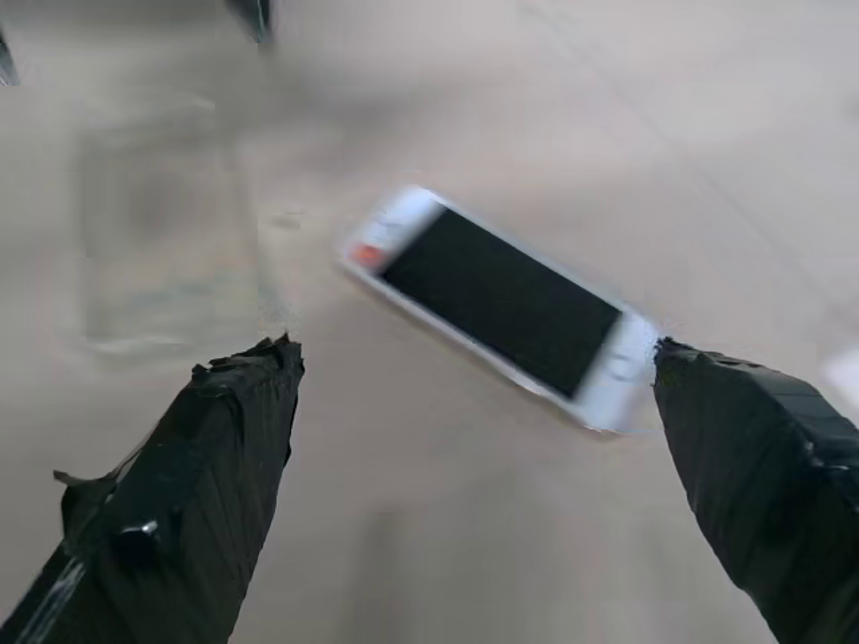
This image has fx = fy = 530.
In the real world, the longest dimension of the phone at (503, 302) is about 12 centimetres.
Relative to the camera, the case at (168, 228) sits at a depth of 20 centimetres.
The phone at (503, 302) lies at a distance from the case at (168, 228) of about 13 centimetres.
